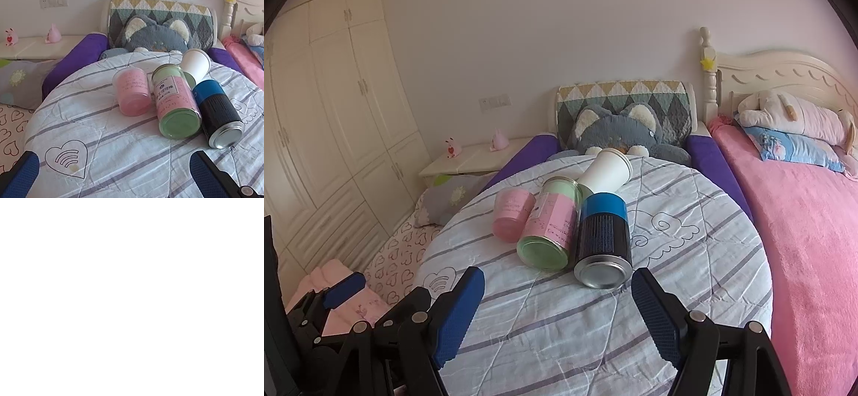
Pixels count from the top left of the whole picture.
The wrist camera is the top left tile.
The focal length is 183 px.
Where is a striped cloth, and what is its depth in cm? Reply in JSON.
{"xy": [132, 186], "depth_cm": 21.3}
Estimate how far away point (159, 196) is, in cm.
20.0
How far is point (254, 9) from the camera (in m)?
0.89
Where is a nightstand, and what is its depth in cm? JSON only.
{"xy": [28, 50], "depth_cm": 124.4}
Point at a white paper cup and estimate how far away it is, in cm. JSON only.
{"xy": [196, 63], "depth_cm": 36.6}
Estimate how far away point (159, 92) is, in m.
0.30
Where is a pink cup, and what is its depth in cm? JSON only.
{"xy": [132, 92], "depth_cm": 29.2}
